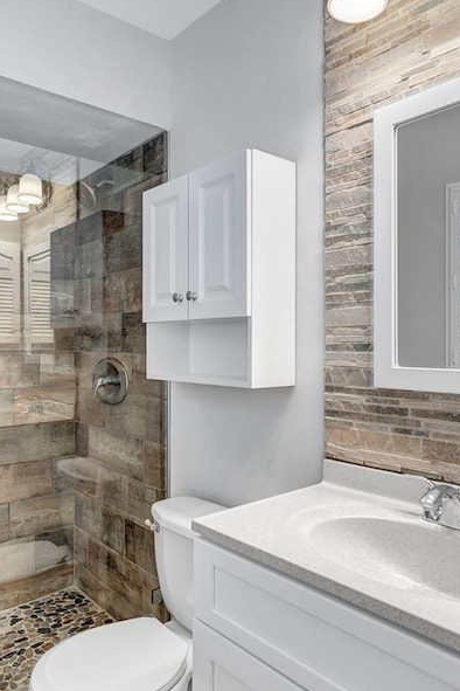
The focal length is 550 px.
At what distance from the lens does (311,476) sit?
5.19 ft

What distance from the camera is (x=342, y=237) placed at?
4.91 ft

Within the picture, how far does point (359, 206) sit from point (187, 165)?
840mm

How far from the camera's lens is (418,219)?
1.33 metres

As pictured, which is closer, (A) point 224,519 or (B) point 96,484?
(A) point 224,519

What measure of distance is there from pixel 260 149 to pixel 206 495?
117 cm

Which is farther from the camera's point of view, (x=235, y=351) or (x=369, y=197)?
(x=235, y=351)

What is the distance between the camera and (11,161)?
1.92 m

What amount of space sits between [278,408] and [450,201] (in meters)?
0.75

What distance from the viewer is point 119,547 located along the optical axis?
6.99 ft

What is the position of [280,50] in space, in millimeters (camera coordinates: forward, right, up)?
(1688, 153, 899)

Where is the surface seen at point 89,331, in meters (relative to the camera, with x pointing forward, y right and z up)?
(2.13, -0.55, 0.06)

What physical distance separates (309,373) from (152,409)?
0.77 metres

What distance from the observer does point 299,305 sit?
1.62 metres

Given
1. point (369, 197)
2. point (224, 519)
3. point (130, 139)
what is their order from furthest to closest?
point (130, 139) > point (369, 197) > point (224, 519)

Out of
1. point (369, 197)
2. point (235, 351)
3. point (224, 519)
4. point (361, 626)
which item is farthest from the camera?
point (235, 351)

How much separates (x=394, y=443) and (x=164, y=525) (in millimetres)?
780

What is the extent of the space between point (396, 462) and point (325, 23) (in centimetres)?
121

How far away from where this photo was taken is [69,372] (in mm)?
2119

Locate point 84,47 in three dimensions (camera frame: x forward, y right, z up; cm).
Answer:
(191, -51, 105)

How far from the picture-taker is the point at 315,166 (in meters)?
1.58

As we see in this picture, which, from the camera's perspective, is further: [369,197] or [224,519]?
[369,197]

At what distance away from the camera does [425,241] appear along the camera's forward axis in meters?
1.32
